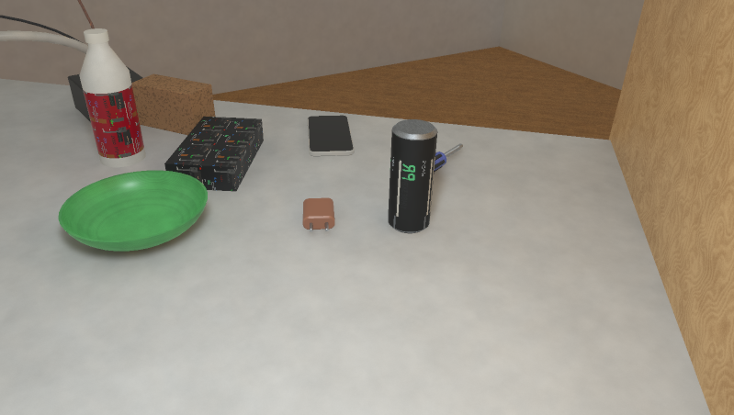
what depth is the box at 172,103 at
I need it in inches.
36.7 inches
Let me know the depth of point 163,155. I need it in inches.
34.9 inches
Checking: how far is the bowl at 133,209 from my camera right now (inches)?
29.2 inches
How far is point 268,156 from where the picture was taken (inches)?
35.1 inches
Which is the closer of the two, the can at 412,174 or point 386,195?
The can at 412,174
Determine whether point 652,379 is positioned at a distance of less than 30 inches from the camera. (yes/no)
Yes
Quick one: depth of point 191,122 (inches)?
36.8 inches
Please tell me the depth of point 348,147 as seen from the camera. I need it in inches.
35.7 inches
